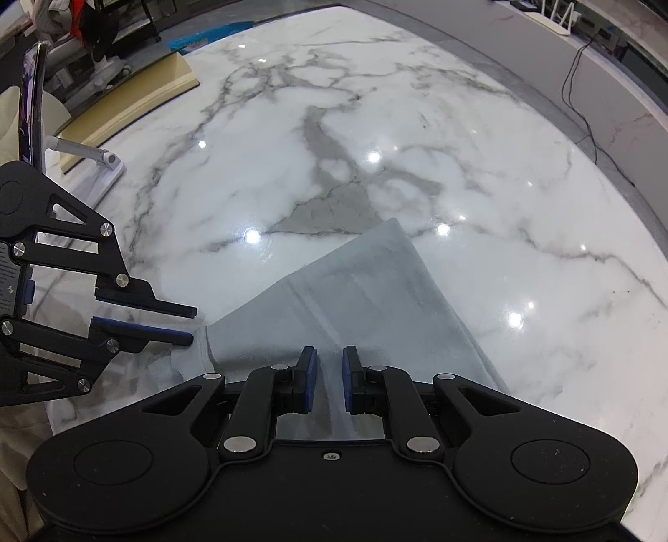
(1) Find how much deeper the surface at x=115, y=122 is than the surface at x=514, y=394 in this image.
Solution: approximately 11.2 cm
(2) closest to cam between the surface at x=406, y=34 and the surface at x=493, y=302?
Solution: the surface at x=493, y=302
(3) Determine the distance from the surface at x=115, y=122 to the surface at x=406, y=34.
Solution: approximately 42.4 cm
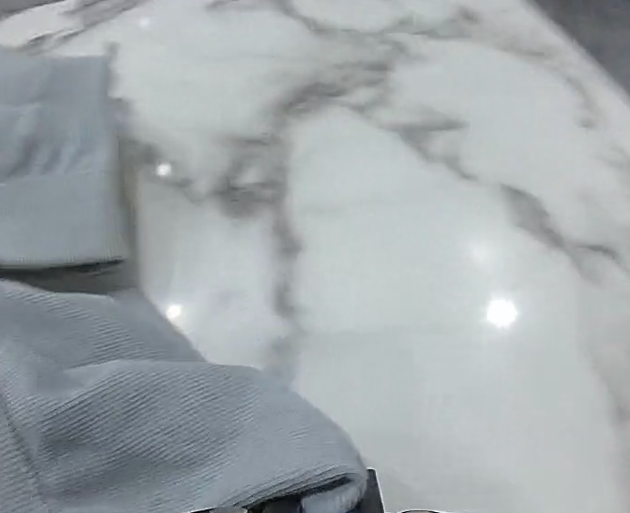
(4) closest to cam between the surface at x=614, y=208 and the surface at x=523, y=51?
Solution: the surface at x=614, y=208
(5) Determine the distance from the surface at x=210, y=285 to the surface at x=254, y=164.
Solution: approximately 7.1 cm
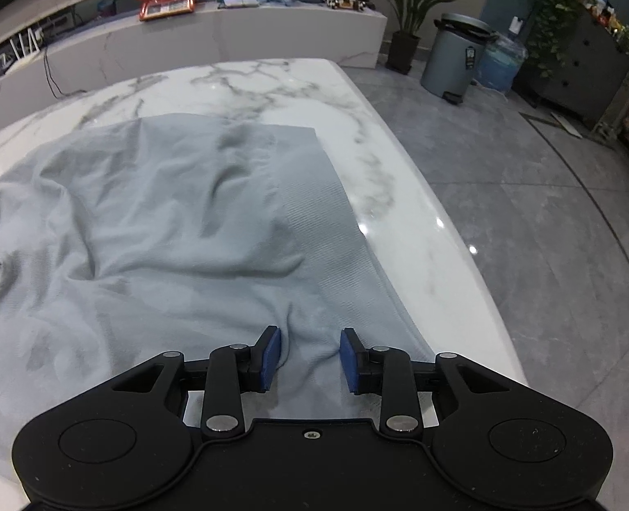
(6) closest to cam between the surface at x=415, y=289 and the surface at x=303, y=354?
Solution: the surface at x=303, y=354
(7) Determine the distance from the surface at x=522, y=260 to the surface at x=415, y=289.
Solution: approximately 82.8 cm
